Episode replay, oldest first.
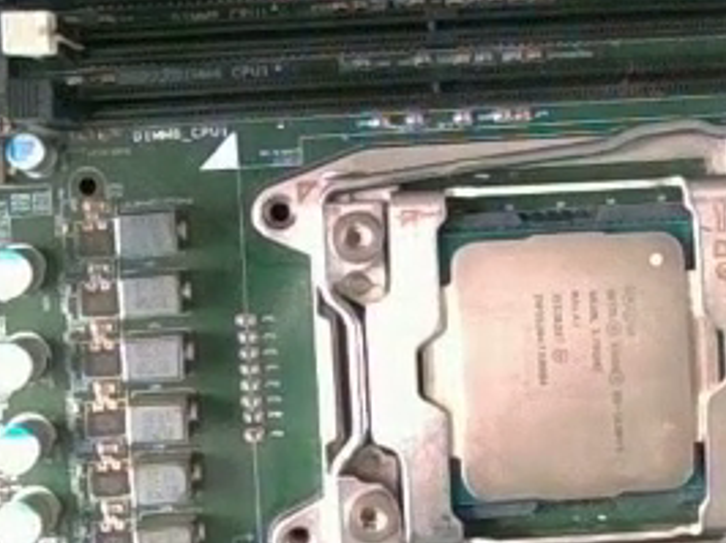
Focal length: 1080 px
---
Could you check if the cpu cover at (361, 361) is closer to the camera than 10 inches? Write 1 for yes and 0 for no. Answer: 1
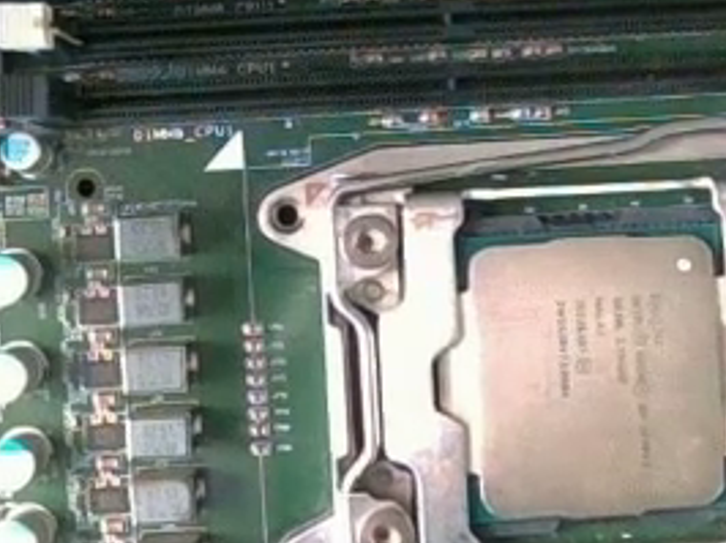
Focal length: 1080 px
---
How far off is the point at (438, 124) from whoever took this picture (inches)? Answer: 6.8 inches
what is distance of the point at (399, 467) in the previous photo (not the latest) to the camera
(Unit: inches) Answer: 7.1 inches
